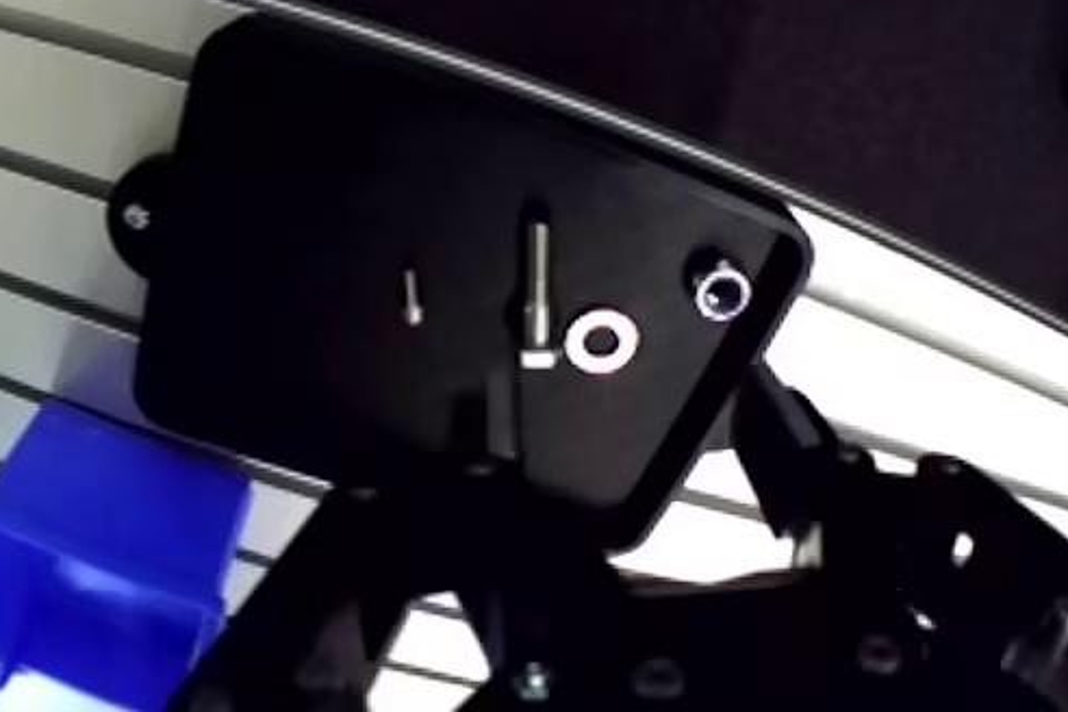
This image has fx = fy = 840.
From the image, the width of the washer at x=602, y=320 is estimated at 2.5 cm.
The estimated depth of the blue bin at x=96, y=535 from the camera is 25.6 cm.
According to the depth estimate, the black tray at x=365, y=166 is 25.3 cm from the camera.
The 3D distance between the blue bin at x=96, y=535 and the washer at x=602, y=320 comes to 18.8 cm.
